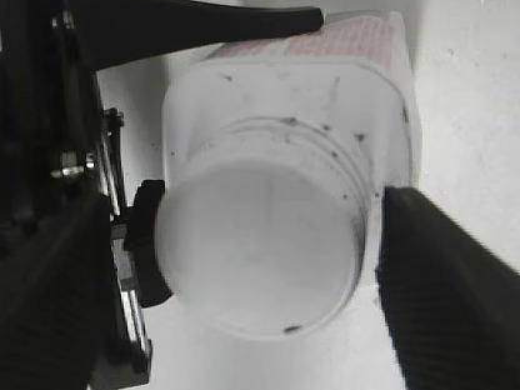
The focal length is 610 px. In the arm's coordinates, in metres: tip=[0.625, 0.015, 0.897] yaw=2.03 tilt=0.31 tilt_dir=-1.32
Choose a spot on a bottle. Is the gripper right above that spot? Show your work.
Bottle: pixel (290, 131)
Going straight down, the gripper lands at: (247, 234)
Offset right in the picture ≈ 0.005 m
Offset up in the picture ≈ 0.017 m
Picture right, in the arm's axes = (cos(yaw), sin(yaw)) = (cos(2.03), sin(2.03)) = (-0.443, 0.896)
Picture up, in the arm's axes = (-sin(yaw), cos(yaw)) = (-0.896, -0.443)
Move = offset right · picture right + offset up · picture up = 0.005 · (-0.443, 0.896) + 0.017 · (-0.896, -0.443) = (-0.017, -0.003) m
Goal = tip + move = (0.625, 0.015) + (-0.017, -0.003) = (0.608, 0.012) m
Length of the move = √((-0.017)² + (-0.003)²) = 0.017 m
Lined up (within 0.02 m)? 0.017 < 0.02, so yes
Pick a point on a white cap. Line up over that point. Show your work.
White cap: pixel (259, 225)
Going straight down, the gripper lands at: (247, 234)
Offset right in the picture ≈ 0.004 m
Offset up in the picture ≈ 0.005 m
Picture right, in the arm's axes = (cos(yaw), sin(yaw)) = (cos(2.03), sin(2.03)) = (-0.443, 0.896)
Picture up, in the arm's axes = (-sin(yaw), cos(yaw)) = (-0.896, -0.443)
Move = offset right · picture right + offset up · picture up = 0.004 · (-0.443, 0.896) + 0.005 · (-0.896, -0.443) = (-0.006, 0.001) m
Goal = tip + move = (0.625, 0.015) + (-0.006, 0.001) = (0.619, 0.016) m
Length of the move = √((-0.006)² + 0.001²) = 0.006 m
Lined up already (within 0.02 m)? 0.006 < 0.02, so yes
